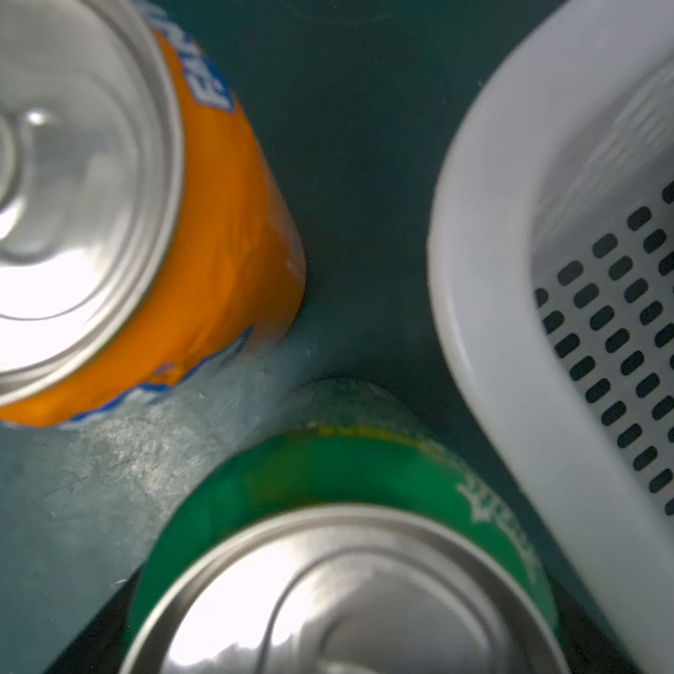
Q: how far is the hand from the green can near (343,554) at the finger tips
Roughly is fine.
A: The fingertips are 4 centimetres from the green can near (343,554).
